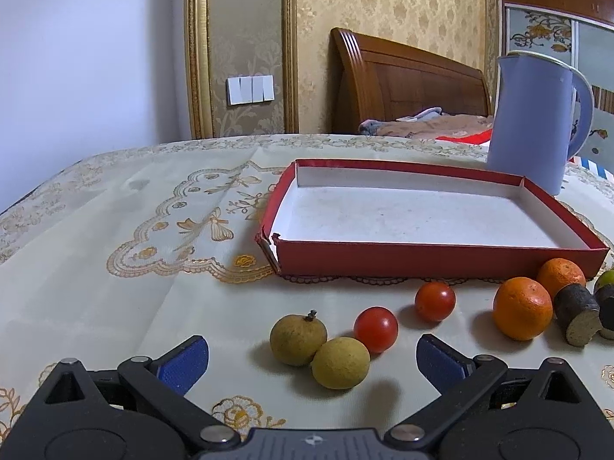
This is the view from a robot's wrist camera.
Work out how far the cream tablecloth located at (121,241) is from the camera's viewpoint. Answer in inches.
11.2 in from the camera.
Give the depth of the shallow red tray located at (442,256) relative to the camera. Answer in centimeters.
The shallow red tray located at (442,256) sits about 22.3 cm away.
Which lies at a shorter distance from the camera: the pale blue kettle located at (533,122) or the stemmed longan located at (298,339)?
The stemmed longan is in front.
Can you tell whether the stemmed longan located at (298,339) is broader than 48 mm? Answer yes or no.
no
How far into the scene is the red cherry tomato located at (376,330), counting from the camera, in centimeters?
Roughly 17.0 cm.
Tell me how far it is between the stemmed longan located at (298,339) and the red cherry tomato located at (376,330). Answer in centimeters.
Close to 4.3 cm.
